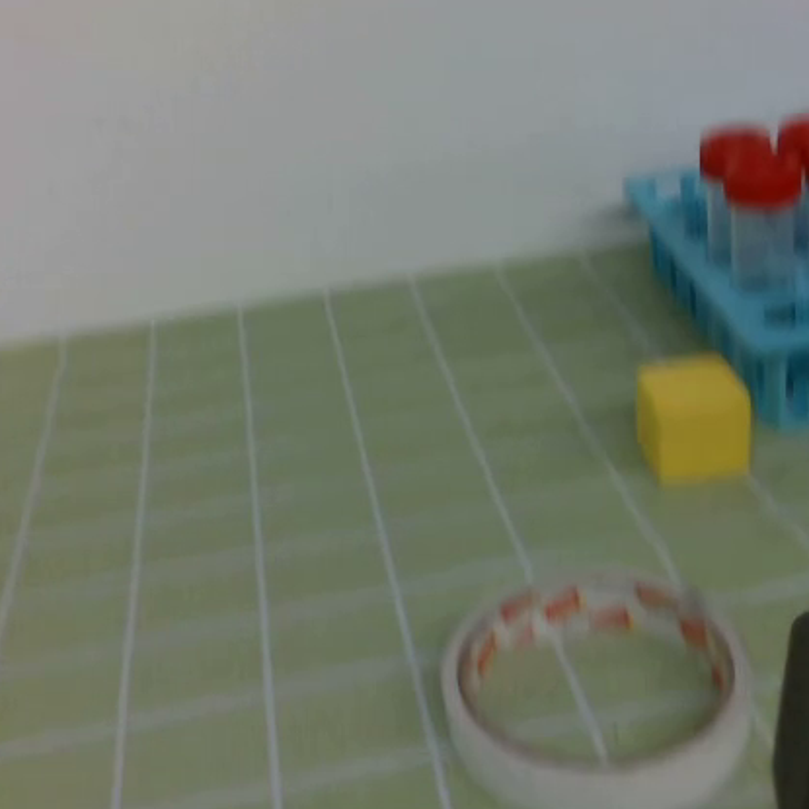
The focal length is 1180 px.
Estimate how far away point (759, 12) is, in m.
0.664
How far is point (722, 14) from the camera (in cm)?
66.3
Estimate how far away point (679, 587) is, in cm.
40.8
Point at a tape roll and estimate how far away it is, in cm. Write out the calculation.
Location: (585, 792)
Endpoints: (449, 725), (749, 677)
Span in the image = √((749 − 449)² + (725 − 677)²) = 304 px
True span ≈ 9.3 cm
Distance = focal length × true span / span in the image = 1180 × 9.3 / 304 = 36.1 cm
